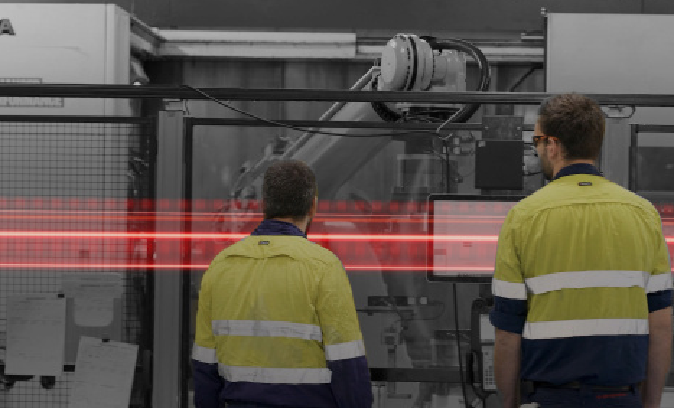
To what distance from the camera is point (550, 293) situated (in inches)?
119

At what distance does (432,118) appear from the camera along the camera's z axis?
13.2 feet

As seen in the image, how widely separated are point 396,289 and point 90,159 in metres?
1.37

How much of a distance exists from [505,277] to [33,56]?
12.1ft

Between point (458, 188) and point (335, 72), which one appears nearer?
point (458, 188)

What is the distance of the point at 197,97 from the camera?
3998 mm

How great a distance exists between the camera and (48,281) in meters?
4.15

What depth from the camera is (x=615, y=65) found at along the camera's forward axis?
19.5 feet

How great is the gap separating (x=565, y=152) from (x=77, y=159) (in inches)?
82.0

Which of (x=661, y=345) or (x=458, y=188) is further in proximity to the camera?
(x=458, y=188)

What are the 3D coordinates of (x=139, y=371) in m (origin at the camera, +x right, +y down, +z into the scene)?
(-0.74, 0.63, 4.05)

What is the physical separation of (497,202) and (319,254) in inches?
34.7

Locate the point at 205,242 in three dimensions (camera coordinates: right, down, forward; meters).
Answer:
(-0.49, 0.15, 4.05)

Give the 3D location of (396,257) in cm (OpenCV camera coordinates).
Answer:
(23, 21, 411)

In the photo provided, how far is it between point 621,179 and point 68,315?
86.4 inches

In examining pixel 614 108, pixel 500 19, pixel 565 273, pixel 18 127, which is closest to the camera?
pixel 565 273

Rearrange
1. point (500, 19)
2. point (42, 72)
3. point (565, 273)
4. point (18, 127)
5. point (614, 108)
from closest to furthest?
point (565, 273) < point (614, 108) < point (18, 127) < point (42, 72) < point (500, 19)

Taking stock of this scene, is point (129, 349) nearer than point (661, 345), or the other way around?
point (661, 345)

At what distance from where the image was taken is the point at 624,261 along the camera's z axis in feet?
9.83

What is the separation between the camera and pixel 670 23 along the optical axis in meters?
5.96

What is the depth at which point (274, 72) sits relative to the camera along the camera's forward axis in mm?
7409

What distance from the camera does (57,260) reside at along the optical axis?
13.4 ft

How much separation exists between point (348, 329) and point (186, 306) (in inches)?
36.3
